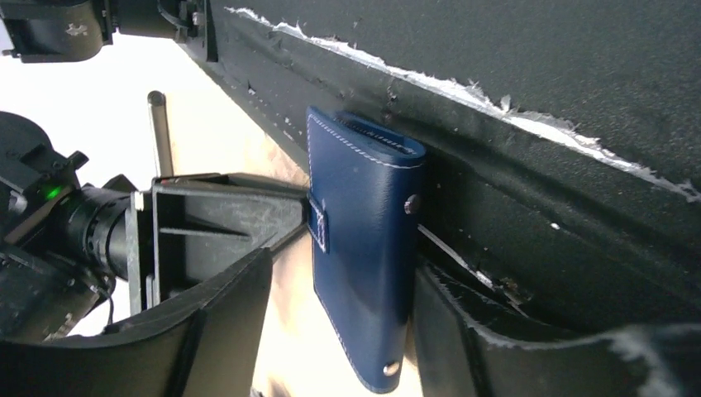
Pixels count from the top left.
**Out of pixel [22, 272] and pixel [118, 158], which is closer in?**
Pixel [22, 272]

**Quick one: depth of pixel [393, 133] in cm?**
12.0 cm

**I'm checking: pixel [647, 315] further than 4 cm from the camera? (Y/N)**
Y

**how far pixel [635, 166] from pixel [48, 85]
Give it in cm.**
75.7 cm

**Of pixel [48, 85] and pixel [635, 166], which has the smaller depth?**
Pixel [635, 166]

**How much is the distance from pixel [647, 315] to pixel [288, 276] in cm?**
21.5 cm

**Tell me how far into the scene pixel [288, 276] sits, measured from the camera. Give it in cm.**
25.8 cm

